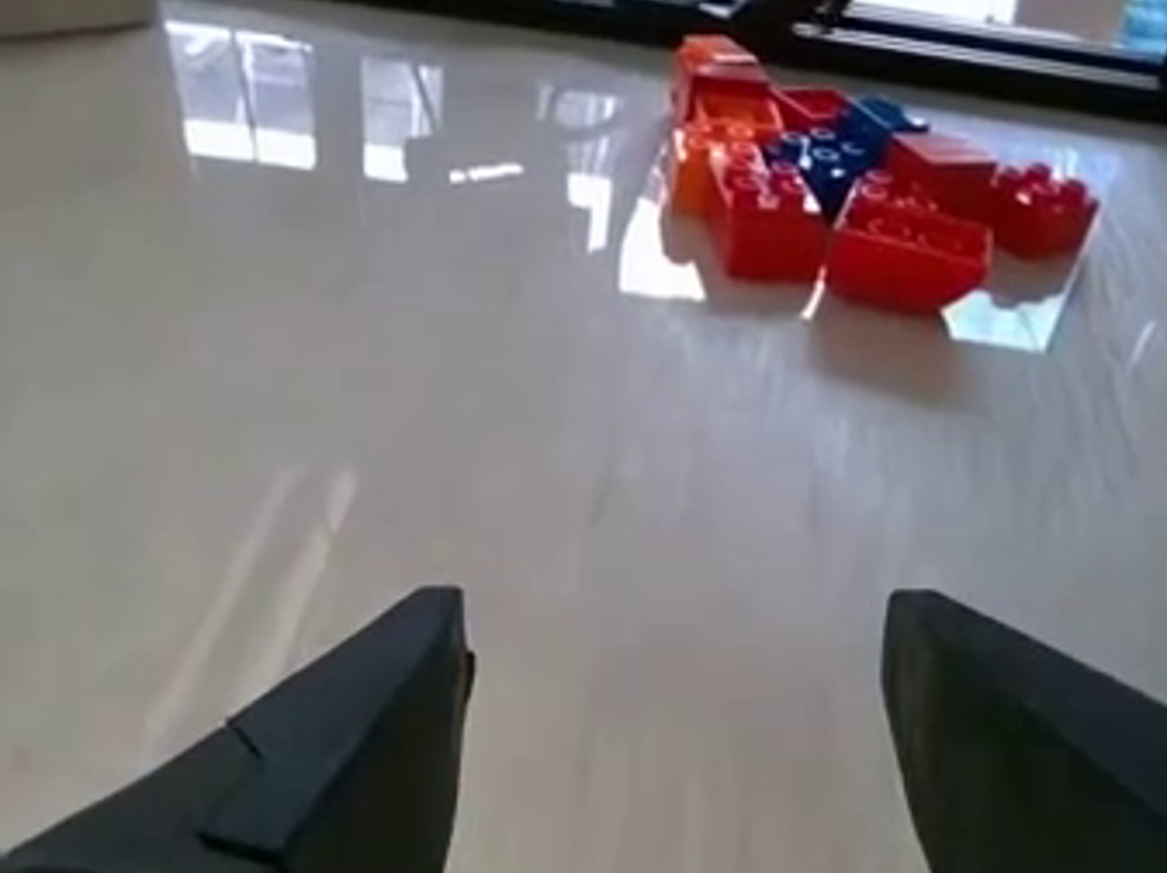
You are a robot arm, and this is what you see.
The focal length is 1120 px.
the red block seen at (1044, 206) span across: 0.039 meters
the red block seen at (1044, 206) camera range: 0.399 meters
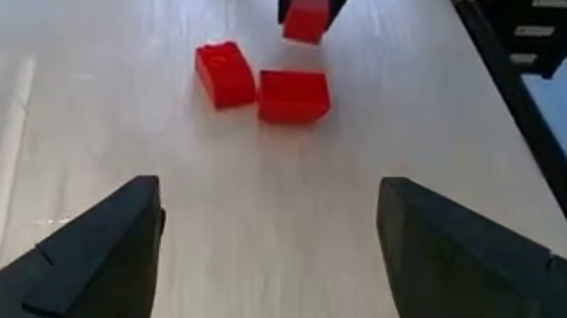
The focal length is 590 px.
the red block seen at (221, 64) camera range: 0.419 meters
